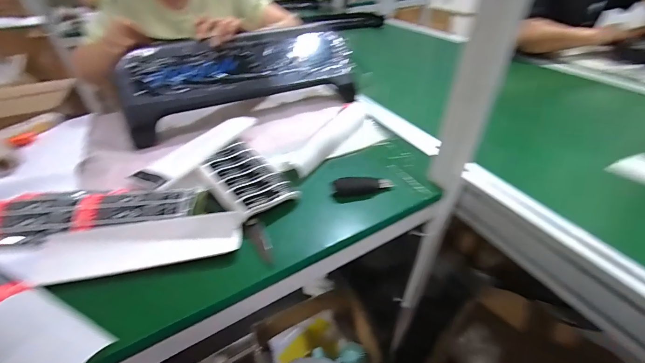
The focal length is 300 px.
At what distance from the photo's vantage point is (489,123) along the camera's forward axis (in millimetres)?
1070

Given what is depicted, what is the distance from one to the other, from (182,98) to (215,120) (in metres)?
0.081

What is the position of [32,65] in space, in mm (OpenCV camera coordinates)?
(-1951, -783, 1999)

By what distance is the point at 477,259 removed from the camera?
3.661 feet

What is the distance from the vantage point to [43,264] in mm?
393

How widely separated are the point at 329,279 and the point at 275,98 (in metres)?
0.660

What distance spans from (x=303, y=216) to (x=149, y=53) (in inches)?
16.81

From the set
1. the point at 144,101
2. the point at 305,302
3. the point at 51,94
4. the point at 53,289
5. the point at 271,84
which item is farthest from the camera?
the point at 51,94

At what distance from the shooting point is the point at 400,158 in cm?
53.9

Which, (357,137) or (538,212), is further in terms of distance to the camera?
(357,137)

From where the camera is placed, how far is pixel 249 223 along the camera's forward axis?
41.2 cm

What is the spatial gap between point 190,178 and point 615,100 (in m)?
1.092

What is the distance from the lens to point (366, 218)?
0.431m

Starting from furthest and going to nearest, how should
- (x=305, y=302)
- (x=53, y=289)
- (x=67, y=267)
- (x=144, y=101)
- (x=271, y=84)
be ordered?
(x=305, y=302) → (x=271, y=84) → (x=144, y=101) → (x=67, y=267) → (x=53, y=289)

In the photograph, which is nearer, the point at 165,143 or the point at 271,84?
the point at 165,143

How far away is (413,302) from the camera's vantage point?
693 millimetres

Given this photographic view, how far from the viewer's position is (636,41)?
1080 mm

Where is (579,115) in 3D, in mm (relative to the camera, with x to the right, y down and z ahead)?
(770, -196, 890)

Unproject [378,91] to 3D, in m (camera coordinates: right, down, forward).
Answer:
(0.197, -0.317, 1.047)

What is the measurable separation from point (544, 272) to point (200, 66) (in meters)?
0.688

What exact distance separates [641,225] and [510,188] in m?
0.657

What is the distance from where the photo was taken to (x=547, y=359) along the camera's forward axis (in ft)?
2.576

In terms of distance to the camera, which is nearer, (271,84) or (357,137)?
(357,137)
